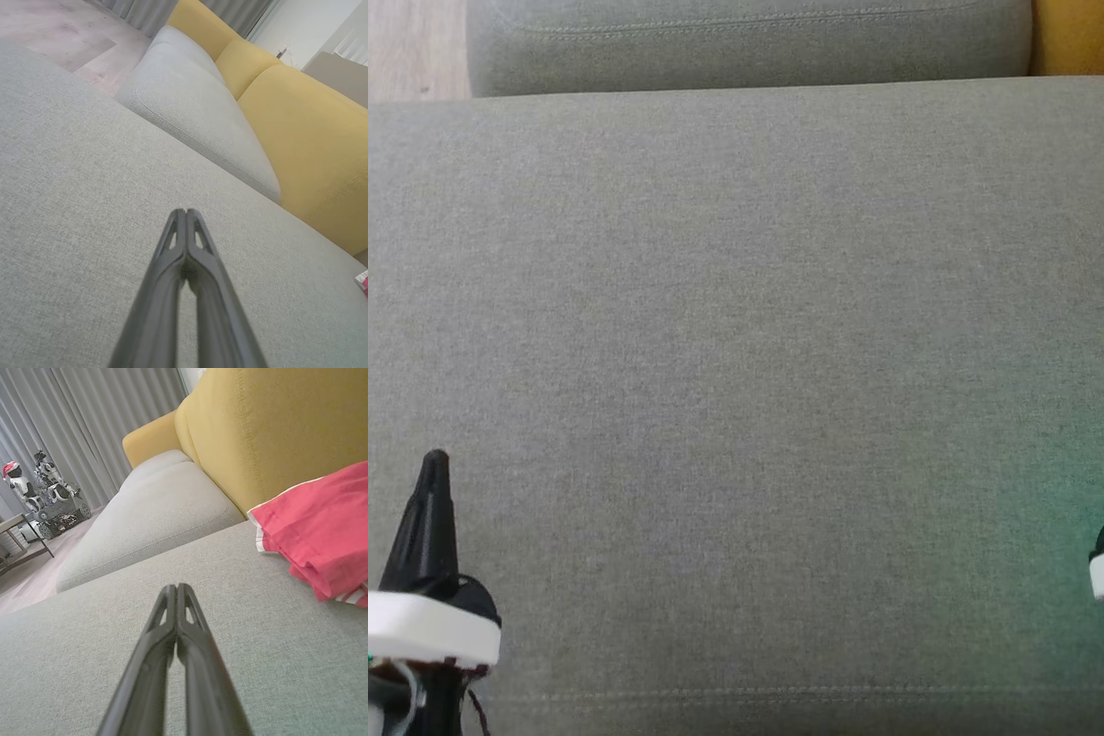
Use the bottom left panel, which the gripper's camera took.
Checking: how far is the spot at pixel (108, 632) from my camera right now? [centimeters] 29.2cm from the camera.
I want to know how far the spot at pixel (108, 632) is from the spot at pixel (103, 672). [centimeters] Around 5.9cm, point to point.
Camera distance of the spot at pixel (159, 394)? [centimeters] Roughly 338.8cm from the viewpoint.
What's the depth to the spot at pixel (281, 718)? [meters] I'd estimate 0.155m.
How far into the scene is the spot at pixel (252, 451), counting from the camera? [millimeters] It's roughly 534mm from the lens.
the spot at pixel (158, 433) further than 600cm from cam no
